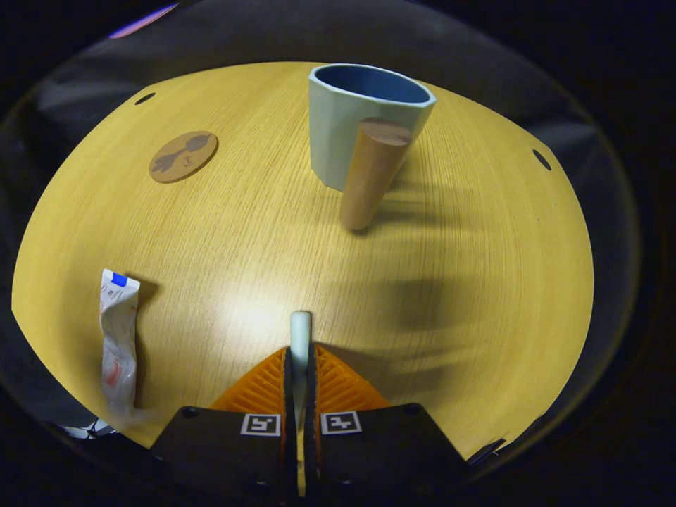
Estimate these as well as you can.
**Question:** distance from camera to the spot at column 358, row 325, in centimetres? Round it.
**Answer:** 15 cm

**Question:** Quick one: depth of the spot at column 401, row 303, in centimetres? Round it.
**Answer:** 16 cm

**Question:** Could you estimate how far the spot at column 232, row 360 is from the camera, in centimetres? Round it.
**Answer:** 13 cm

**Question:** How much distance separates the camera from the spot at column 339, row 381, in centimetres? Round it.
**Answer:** 10 cm

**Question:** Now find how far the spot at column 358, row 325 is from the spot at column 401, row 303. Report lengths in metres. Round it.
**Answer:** 0.04 m

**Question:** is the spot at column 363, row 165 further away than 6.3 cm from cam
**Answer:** yes

